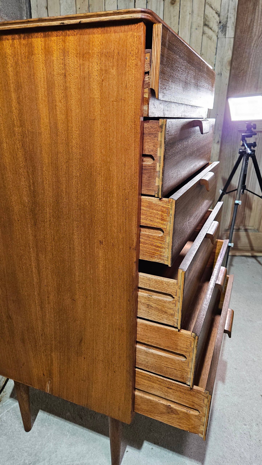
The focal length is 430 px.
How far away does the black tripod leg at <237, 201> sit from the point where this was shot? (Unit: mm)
About 2206 mm
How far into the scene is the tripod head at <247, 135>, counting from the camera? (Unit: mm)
About 2141 mm
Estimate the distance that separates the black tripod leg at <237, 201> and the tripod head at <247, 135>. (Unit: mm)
About 326 mm
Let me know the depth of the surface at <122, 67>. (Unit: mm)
About 900 mm
